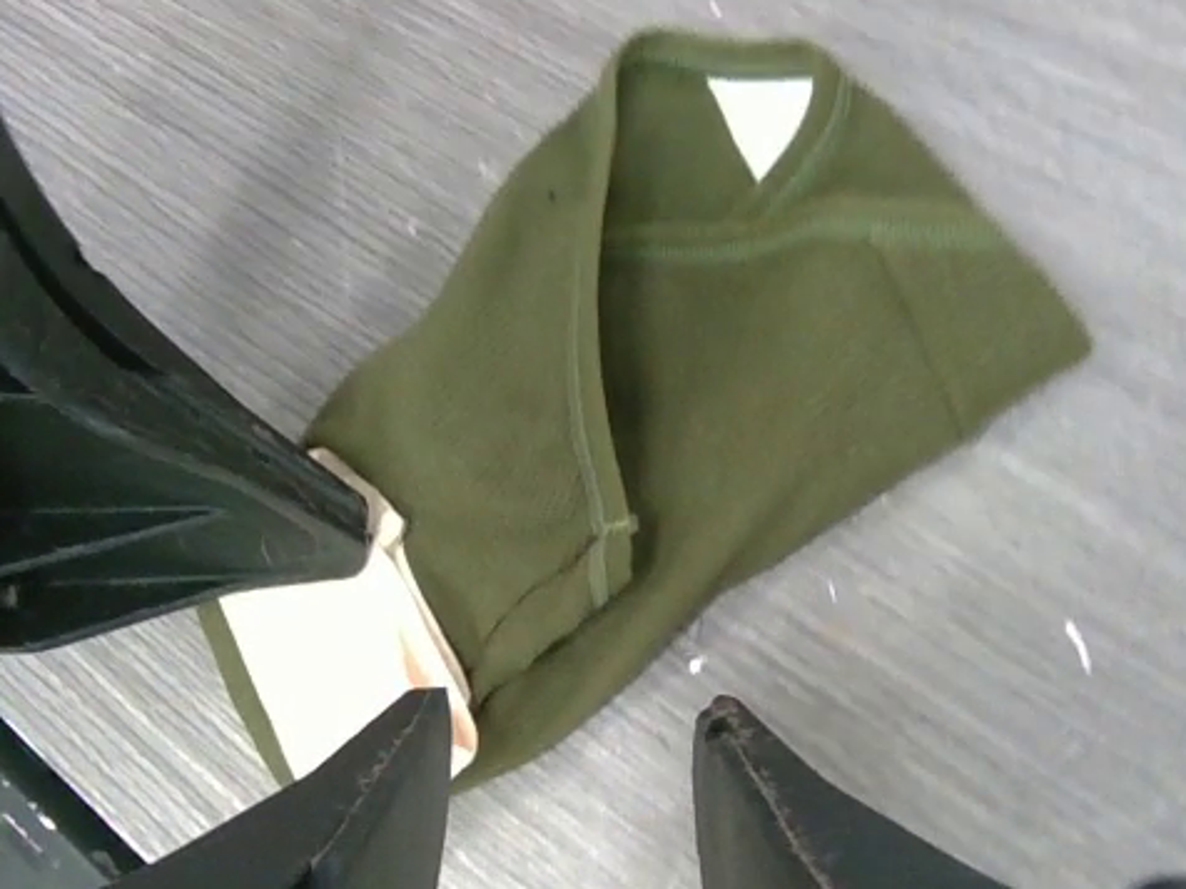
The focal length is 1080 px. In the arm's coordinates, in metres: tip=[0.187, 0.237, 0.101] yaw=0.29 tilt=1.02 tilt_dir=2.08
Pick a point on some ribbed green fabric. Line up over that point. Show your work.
Ribbed green fabric: pixel (711, 339)
Where the gripper would land: (705, 714)
Offset right in the image ≈ 0.005 m
Offset up in the image ≈ 0.079 m
Image right, in the arm's axes = (cos(yaw), sin(yaw)) = (cos(0.29), sin(0.29)) = (0.958, 0.286)
Image up, in the arm's axes = (-sin(yaw), cos(yaw)) = (-0.286, 0.958)
Move = offset right × image right + offset up × image up = 0.005 × (0.958, 0.286) + 0.079 × (-0.286, 0.958) = (-0.018, 0.077) m
Goal = tip + move = (0.187, 0.237) + (-0.018, 0.077) = (0.169, 0.314) m
Distance to move = √((-0.018)² + 0.077²) = 0.079 m
Already lined up (within 0.02 m)? 0.079 ≥ 0.02, so no
